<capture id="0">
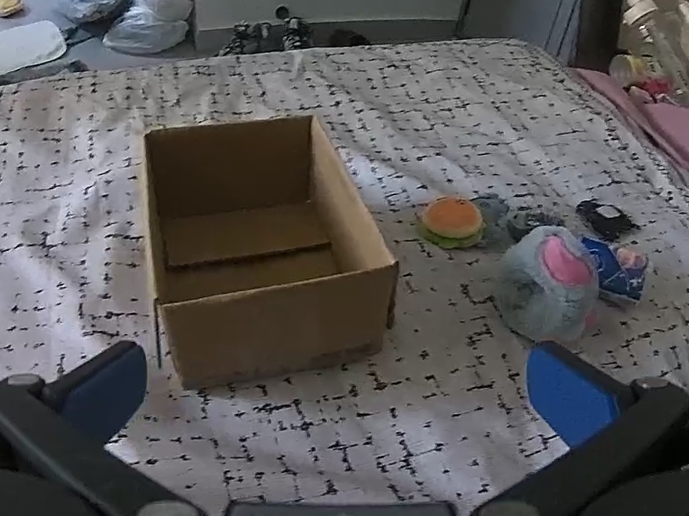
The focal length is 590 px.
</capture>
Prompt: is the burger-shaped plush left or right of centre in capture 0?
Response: Right

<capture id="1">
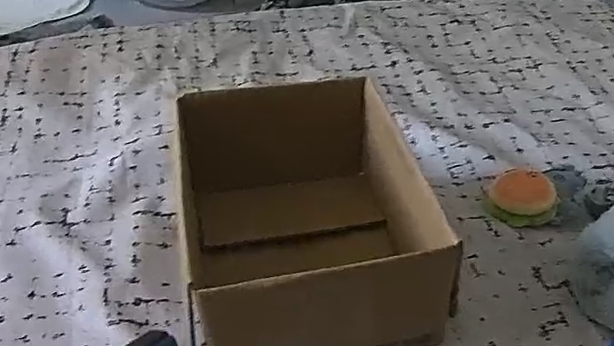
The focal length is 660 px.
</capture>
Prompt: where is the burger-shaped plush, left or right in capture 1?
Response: Right

